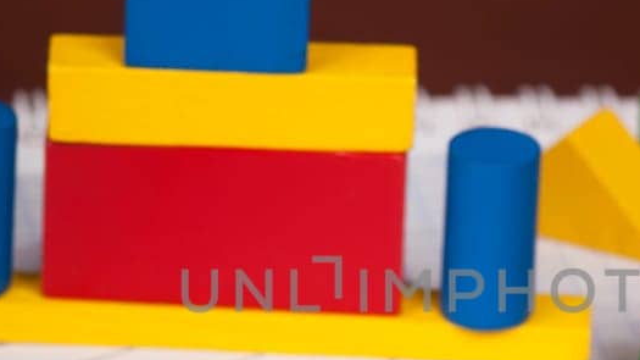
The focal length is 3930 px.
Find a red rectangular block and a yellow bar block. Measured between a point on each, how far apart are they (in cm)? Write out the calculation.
Red rectangular block: at (224, 225), depth ~ 55.8 cm
Yellow bar block: at (218, 324), depth ~ 55.7 cm
Offset in the image plane ~ 1.4 cm
Depth offset = 55.8 - 55.7 = 0.1 cm
Total distance = sqrt(offset in the image plane**2 + depth offset**2) = sqrt(1.4**2 + 0.1**2) = 1.4 cm
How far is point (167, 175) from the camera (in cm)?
55.5
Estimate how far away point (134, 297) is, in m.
0.56
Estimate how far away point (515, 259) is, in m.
0.56
